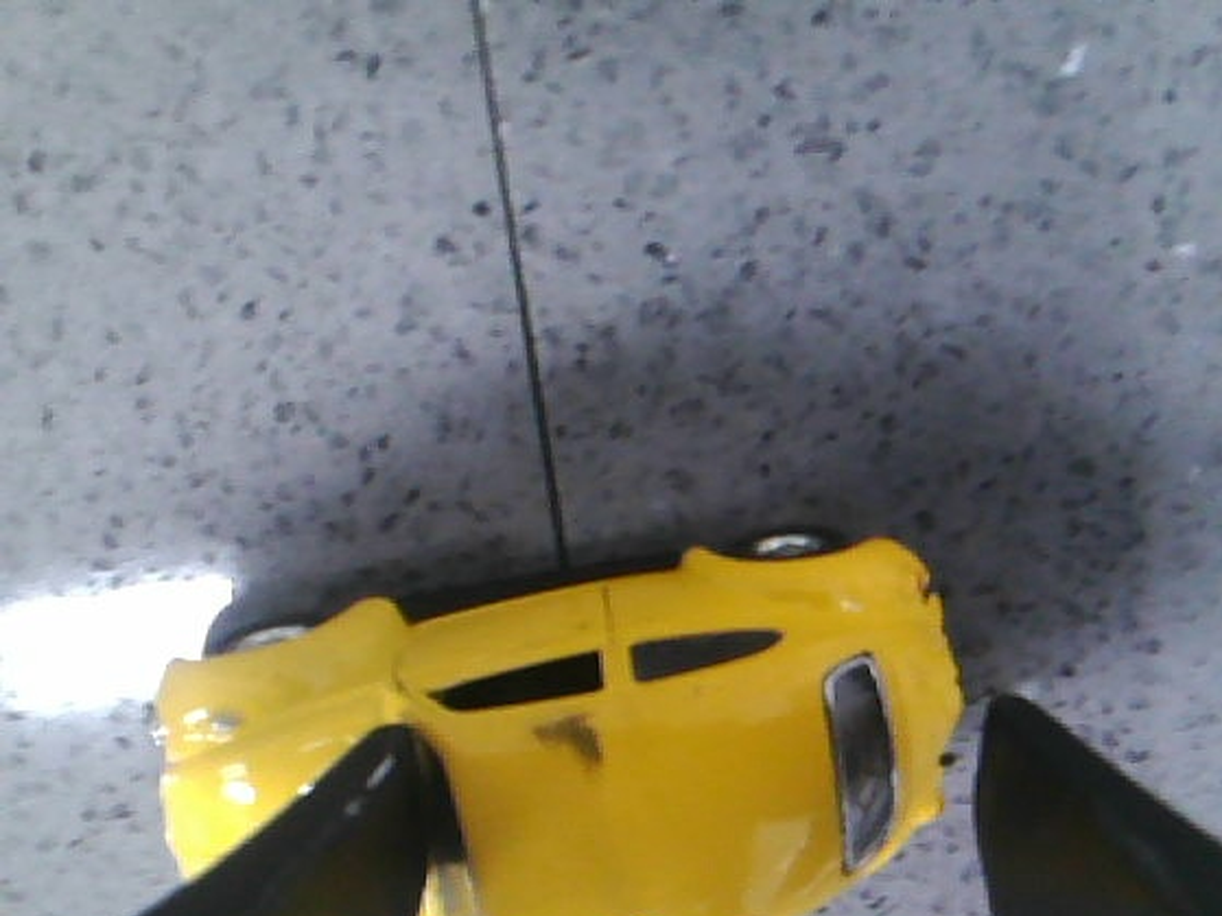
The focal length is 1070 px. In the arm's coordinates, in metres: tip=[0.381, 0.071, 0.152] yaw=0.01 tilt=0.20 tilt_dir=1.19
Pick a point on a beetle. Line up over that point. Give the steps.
Beetle: at (637, 755)
Going straight down, the gripper lands at: (720, 794)
Error right in the image ≈ -0.009 m
Error up in the image ≈ 0.006 m
Image right, in the arm's axes = (cos(yaw), sin(yaw)) = (cos(0.01), sin(0.01)) = (1.000, 0.010)
Image up, in the arm's axes = (-sin(yaw), cos(yaw)) = (-0.010, 1.000)
Move = error right * image right + error up * image up = -0.009 * (1.000, 0.010) + 0.006 * (-0.010, 1.000) = (-0.009, 0.006) m
New position = tip + move = (0.381, 0.071) + (-0.009, 0.006) = (0.372, 0.077) m
Length of the move = sqrt((-0.009)^2 + 0.006^2) = 0.011 m
Lined up already (within 0.02 m)? 0.011 < 0.02, so yes
